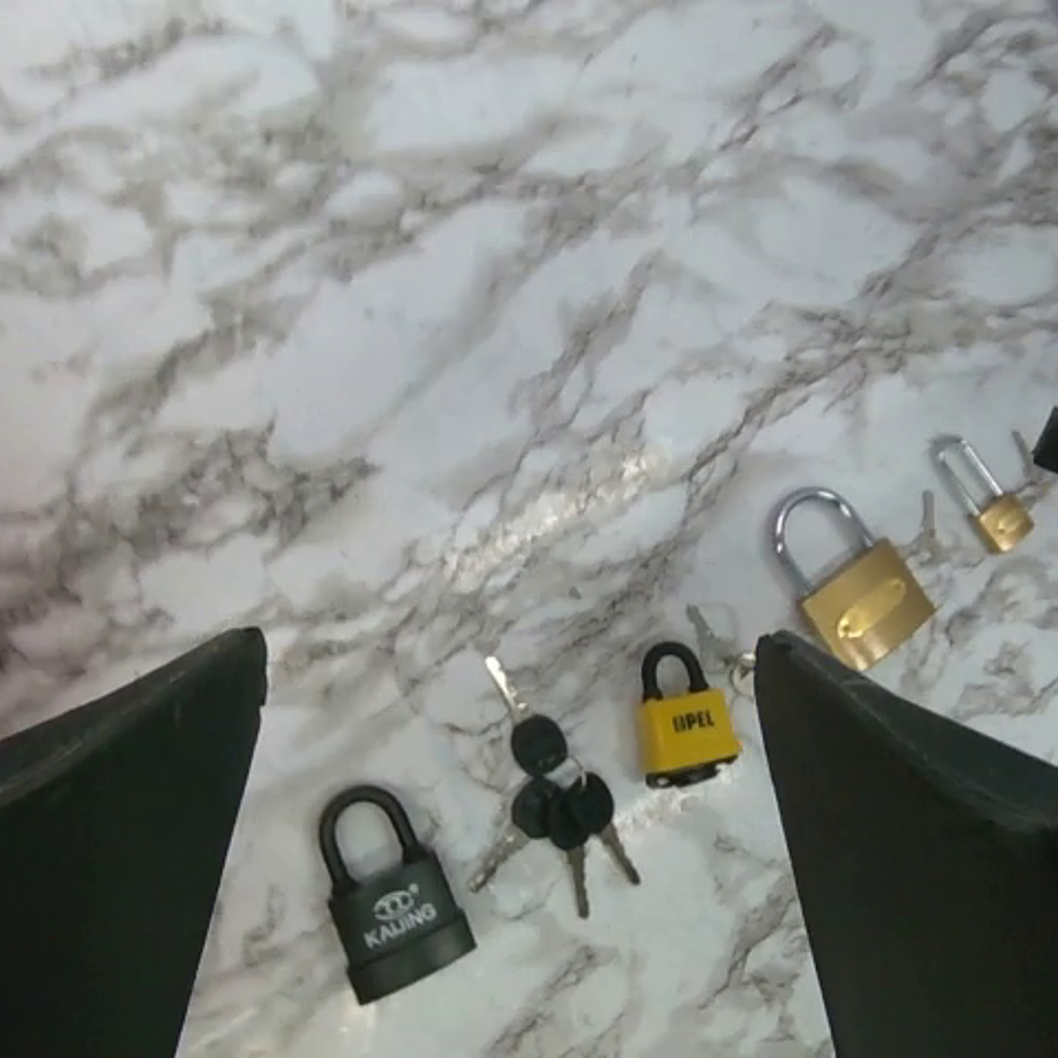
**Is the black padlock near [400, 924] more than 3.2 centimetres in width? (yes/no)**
Yes

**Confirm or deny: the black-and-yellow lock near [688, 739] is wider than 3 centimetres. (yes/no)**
Yes

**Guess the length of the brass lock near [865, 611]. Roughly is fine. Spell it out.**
Ten centimetres

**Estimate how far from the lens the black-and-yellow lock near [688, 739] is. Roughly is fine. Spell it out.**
Forty-two centimetres

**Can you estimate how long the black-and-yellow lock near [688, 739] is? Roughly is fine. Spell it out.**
Seven centimetres

